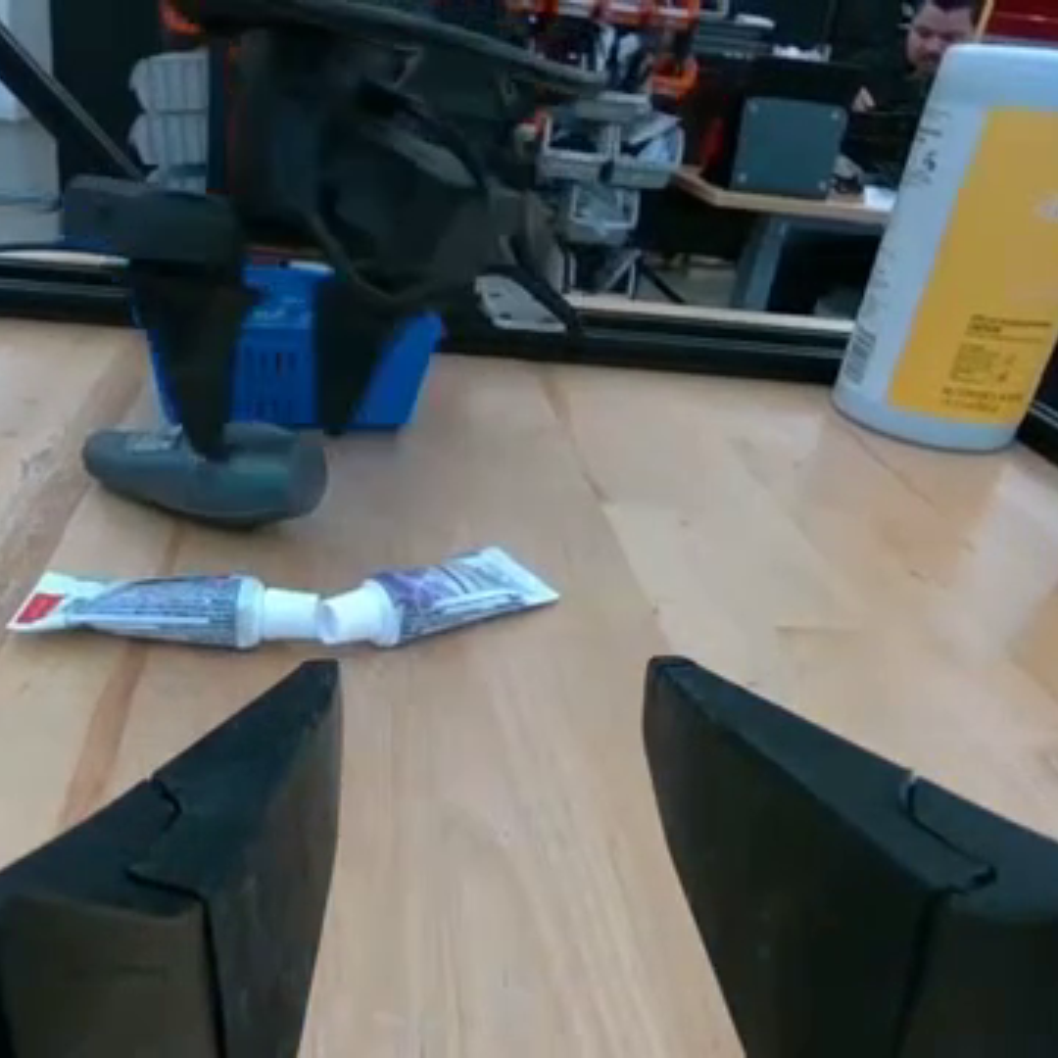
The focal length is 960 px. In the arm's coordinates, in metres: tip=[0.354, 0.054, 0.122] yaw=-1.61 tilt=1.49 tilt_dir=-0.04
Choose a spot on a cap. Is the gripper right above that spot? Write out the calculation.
Cap: pixel (286, 615)
Where the gripper would land: below the image
Error right in the image ~ -0.040 m
Error up in the image ~ 0.196 m
Image right, in the arm's axes = (cos(yaw), sin(yaw)) = (cos(-1.61), sin(-1.61)) = (-0.039, -0.999)
Image up, in the arm's axes = (-sin(yaw), cos(yaw)) = (0.999, -0.039)
Move = error right * image right + error up * image up = -0.040 * (-0.039, -0.999) + 0.196 * (0.999, -0.039) = (0.197, 0.032) m
Target = tip + move = (0.354, 0.054) + (0.197, 0.032) = (0.551, 0.086) m
Distance to move = sqrt(0.197**2 + 0.032**2) = 0.200 m
Lined up (within 0.02 m)? 0.200 >= 0.02, so no
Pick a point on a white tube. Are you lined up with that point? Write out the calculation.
White tube: pixel (207, 612)
Where the gripper would land: below the image
Error right in the image ~ -0.065 m
Error up in the image ~ 0.190 m
Image right, in the arm's axes = (cos(yaw), sin(yaw)) = (cos(-1.61), sin(-1.61)) = (-0.039, -0.999)
Image up, in the arm's axes = (-sin(yaw), cos(yaw)) = (0.999, -0.039)
Move = error right * image right + error up * image up = -0.065 * (-0.039, -0.999) + 0.190 * (0.999, -0.039) = (0.192, 0.058) m
Target = tip + move = (0.354, 0.054) + (0.192, 0.058) = (0.546, 0.112) m
Distance to move = sqrt(0.192**2 + 0.058**2) = 0.201 m
Lined up (within 0.02 m)? 0.201 >= 0.02, so no
